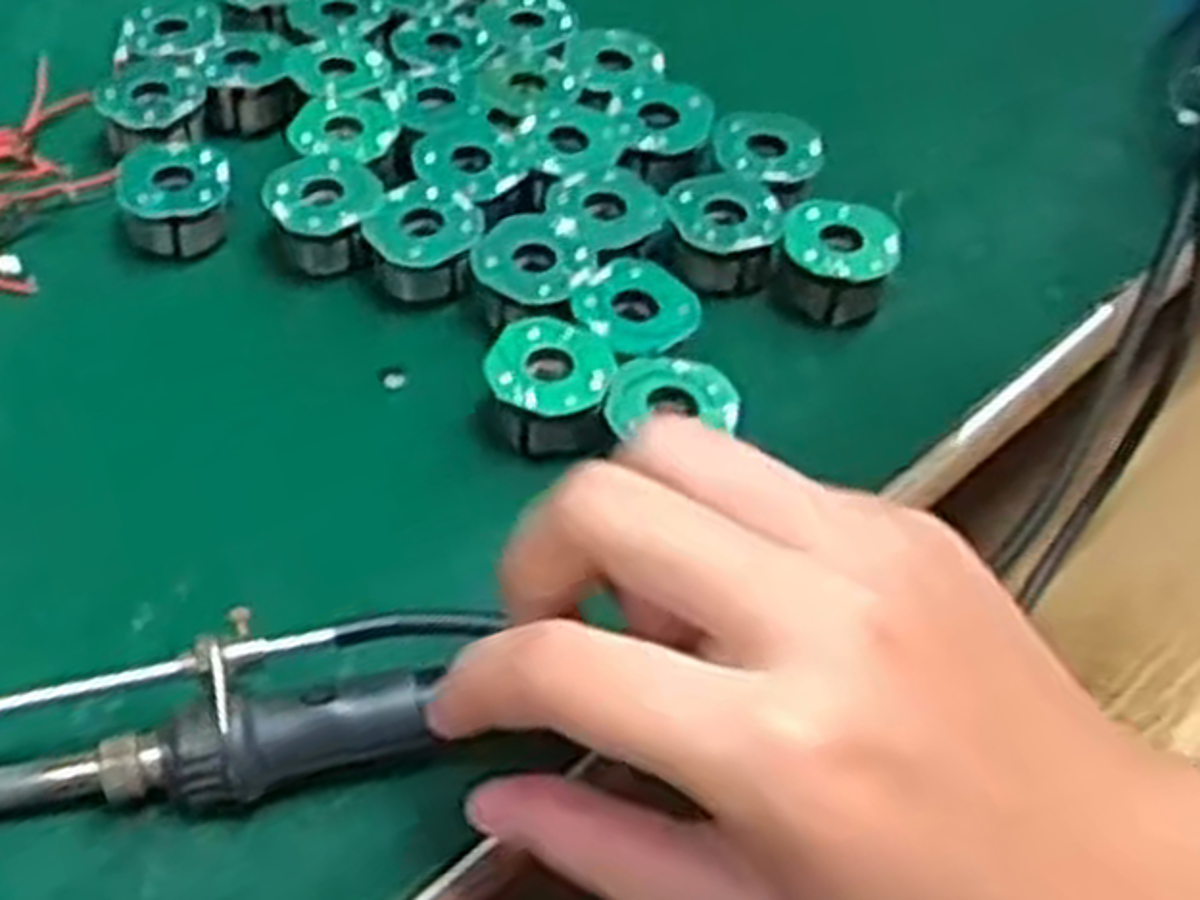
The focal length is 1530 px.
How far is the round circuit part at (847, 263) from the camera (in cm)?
41.7
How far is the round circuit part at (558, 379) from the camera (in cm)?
38.4
